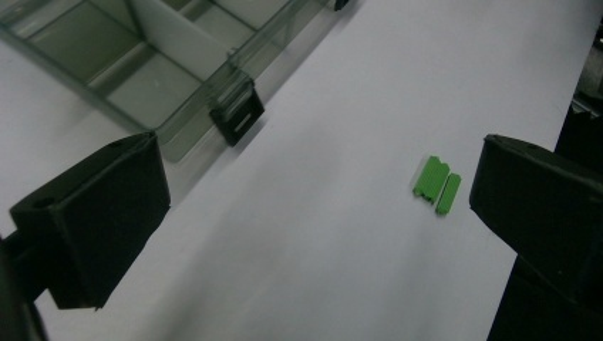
pixel (413, 263) camera range ... 15.7 cm
3D dist pixel (269, 269) to pixel (546, 85) ... 23.0 cm
nearest pick (pixel (559, 236), pixel (437, 240)) ... Pixel (559, 236)
pixel (559, 236) / pixel (199, 149) distance ... 14.3 cm
dist pixel (413, 263) to pixel (206, 246) ... 10.3 cm
pixel (199, 149) z-depth ... 15.7 cm
farther-by pixel (546, 85) vs pixel (206, 246) ... 7.5 cm
distance from camera to pixel (269, 269) ... 14.4 cm
